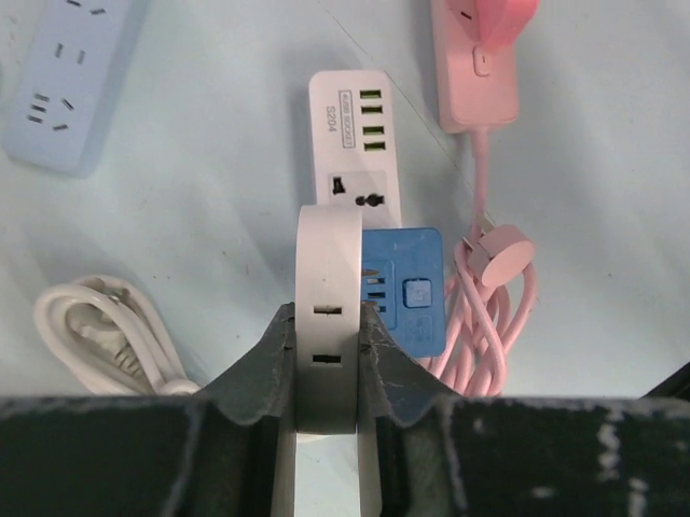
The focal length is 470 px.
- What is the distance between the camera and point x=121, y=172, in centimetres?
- 28.6 cm
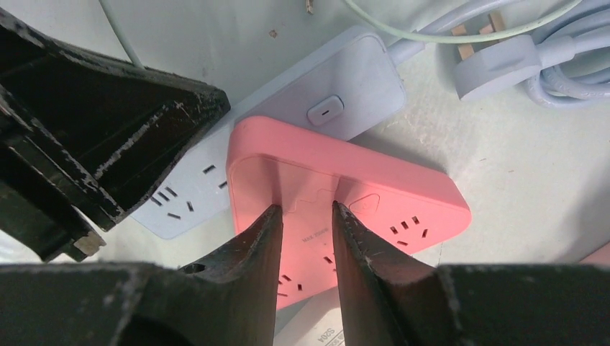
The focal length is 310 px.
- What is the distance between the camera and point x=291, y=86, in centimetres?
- 15.1 cm
